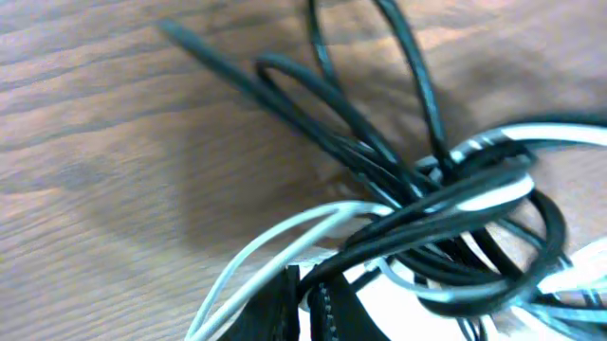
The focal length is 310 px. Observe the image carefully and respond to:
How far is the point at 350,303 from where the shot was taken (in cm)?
6.7

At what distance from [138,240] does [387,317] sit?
110 mm

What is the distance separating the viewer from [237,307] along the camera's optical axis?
0.410 feet

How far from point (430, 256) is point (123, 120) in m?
0.13

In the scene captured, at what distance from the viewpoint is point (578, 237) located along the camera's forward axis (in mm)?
130

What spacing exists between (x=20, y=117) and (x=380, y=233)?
151 millimetres

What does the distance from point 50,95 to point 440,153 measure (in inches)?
6.35

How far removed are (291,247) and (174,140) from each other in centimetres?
6.5

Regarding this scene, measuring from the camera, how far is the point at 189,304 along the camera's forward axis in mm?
129

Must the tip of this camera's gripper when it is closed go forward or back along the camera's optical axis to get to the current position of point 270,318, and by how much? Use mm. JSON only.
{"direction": "back", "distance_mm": 33}

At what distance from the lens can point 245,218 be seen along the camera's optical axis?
0.421ft

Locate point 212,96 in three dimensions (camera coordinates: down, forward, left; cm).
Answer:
(-3.1, 12.6, 3.8)

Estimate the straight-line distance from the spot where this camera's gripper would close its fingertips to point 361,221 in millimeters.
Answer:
43

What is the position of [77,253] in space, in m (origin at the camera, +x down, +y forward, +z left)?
(0.035, 0.128, 0.096)

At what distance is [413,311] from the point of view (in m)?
0.13

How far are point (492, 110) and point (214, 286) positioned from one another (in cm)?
13.8

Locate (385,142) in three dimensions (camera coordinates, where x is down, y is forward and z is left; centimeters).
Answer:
(-1.1, 11.9, -3.1)

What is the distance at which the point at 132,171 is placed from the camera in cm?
12.7

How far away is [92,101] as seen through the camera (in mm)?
126

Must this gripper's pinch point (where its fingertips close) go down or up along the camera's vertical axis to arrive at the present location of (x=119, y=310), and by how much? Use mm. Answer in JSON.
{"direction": "down", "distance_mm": 25}

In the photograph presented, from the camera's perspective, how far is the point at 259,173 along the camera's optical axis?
5.02 inches

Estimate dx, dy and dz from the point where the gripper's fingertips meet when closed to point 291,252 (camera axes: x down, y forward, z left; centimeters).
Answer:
(-0.1, 2.8, 0.5)
